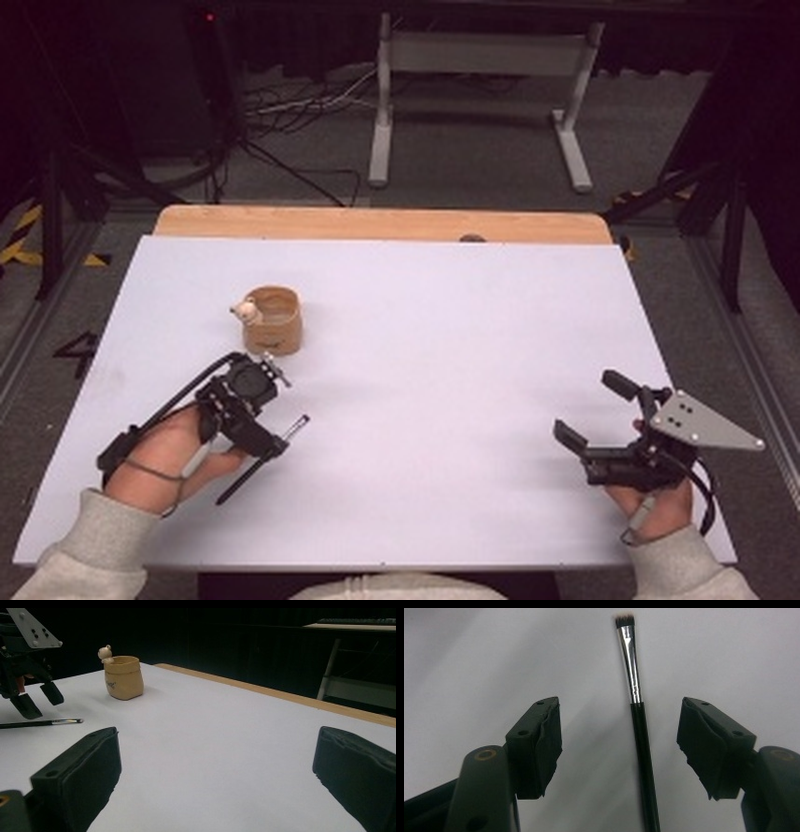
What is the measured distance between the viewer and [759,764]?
67 millimetres

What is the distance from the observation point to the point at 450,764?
0.121 m

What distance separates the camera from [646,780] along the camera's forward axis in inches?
4.82

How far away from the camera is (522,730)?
0.076 m

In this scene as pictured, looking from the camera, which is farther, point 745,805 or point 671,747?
point 671,747

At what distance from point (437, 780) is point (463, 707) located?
0.145 feet

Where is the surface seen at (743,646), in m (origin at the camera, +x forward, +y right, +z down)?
(0.120, 0.079, -0.041)

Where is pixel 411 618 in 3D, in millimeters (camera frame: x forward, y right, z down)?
(116, -100, -53)

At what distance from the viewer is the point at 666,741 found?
0.123 meters

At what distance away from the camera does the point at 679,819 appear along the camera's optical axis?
0.413ft

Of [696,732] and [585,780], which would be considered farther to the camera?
[585,780]

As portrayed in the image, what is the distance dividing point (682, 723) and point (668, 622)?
0.058 meters

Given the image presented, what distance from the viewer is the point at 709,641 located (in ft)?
0.392

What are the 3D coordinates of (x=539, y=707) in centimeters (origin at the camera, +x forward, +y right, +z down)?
(9.4, -2.7, -0.5)

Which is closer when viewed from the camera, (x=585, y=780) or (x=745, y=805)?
(x=745, y=805)

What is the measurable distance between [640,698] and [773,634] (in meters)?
0.083

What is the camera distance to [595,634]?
0.388 feet

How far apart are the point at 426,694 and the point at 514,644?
2.16 inches

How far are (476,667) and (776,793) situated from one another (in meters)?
0.137

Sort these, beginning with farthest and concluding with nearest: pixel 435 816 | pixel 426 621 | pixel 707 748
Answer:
pixel 426 621 → pixel 707 748 → pixel 435 816

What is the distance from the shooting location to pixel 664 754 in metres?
0.123

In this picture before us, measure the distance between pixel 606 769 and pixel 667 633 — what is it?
82 mm

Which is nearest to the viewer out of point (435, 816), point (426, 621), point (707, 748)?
point (435, 816)
